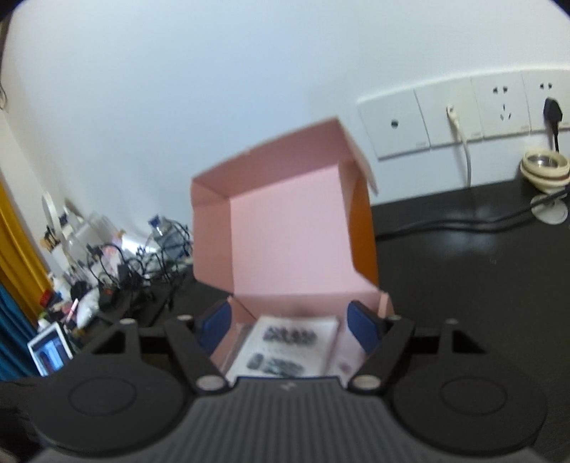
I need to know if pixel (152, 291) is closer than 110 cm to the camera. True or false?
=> true
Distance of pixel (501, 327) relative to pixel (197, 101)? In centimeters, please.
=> The distance is about 53.3 cm.
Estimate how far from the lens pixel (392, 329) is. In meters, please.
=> About 0.083 m from the camera.
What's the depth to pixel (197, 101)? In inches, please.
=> Looks like 15.9 in.
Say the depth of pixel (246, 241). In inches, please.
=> Close to 11.1 in.
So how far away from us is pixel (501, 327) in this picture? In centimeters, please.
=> Roughly 16.4 cm.
